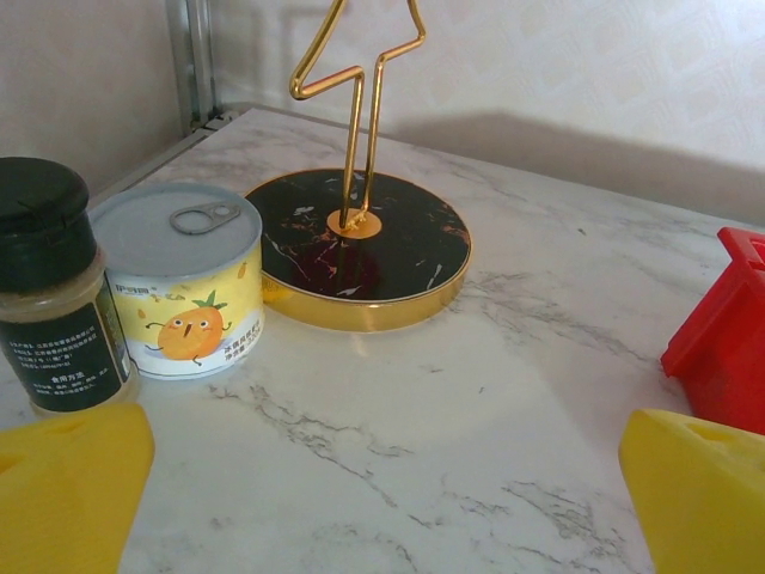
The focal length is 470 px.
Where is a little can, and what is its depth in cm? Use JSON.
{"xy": [179, 280], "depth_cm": 18.4}
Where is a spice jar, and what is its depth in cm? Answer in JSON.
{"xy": [46, 287], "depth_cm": 14.6}
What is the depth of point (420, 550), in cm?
17.5
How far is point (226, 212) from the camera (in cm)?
22.2
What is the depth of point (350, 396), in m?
0.224
